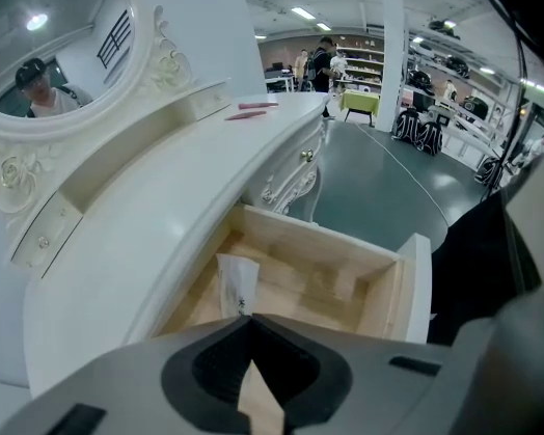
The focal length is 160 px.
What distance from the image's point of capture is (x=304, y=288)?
214mm

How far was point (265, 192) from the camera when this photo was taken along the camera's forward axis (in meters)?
0.279

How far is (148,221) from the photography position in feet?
0.467

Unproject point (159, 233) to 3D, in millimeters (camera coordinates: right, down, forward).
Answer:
(-110, 13, 129)

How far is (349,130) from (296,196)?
95.73 inches

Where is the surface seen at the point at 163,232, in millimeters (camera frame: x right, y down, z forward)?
(-104, 12, 129)

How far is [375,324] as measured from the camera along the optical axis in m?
0.133

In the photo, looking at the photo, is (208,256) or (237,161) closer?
(237,161)

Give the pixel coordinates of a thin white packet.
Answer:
(238, 279)

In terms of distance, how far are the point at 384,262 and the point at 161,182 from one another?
1.007 ft

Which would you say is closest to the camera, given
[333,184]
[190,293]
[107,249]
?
[107,249]

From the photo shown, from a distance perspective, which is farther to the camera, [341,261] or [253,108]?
[253,108]

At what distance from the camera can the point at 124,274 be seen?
0.101 m

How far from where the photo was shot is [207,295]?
0.693ft

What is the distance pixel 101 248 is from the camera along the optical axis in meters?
0.126

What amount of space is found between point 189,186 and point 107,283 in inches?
5.60

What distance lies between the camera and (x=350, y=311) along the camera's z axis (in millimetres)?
186

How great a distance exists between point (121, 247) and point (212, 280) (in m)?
0.144
